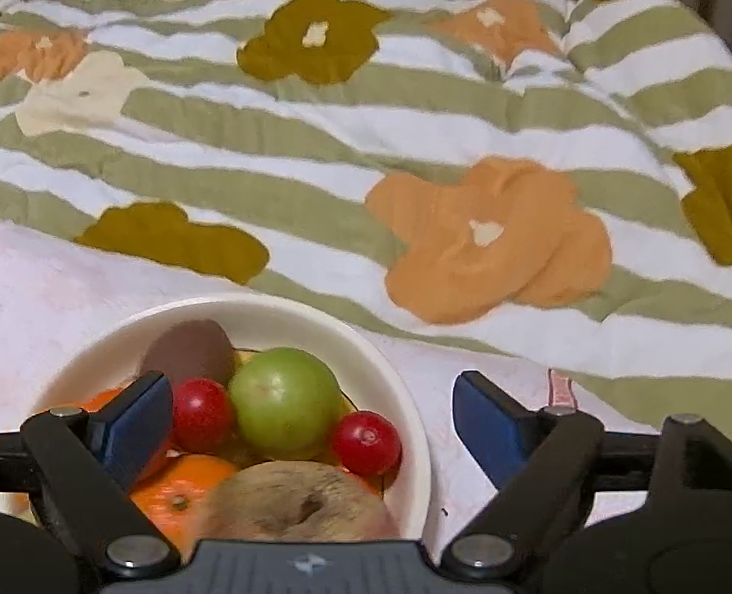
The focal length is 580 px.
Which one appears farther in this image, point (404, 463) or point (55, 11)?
point (55, 11)

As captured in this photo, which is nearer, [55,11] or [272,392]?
[272,392]

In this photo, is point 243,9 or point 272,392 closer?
point 272,392

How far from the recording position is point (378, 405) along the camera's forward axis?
0.271 m

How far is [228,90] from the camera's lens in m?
0.820

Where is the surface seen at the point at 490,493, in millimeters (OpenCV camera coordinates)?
(59, 93, 261)

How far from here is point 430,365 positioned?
318mm

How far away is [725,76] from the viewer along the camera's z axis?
2.369ft

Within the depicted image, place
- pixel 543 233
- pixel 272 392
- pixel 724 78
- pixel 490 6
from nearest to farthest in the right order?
pixel 272 392, pixel 543 233, pixel 724 78, pixel 490 6

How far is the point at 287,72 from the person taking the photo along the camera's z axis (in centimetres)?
82.7

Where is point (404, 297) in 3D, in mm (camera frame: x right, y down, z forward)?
(38, 0, 578)

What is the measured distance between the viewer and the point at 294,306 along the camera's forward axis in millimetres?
293

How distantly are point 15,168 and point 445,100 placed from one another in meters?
0.652

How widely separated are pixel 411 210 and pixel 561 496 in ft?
1.920

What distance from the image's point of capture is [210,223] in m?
0.656

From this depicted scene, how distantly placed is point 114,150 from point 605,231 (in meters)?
0.664

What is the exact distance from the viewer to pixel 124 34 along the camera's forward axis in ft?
3.175

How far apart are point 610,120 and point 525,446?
686 mm

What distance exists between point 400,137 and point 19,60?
0.775 meters

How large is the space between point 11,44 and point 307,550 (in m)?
1.228

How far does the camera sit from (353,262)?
1.973 feet

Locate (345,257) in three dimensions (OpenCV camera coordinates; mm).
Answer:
(-21, -41, 605)

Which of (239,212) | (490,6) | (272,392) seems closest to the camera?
(272,392)
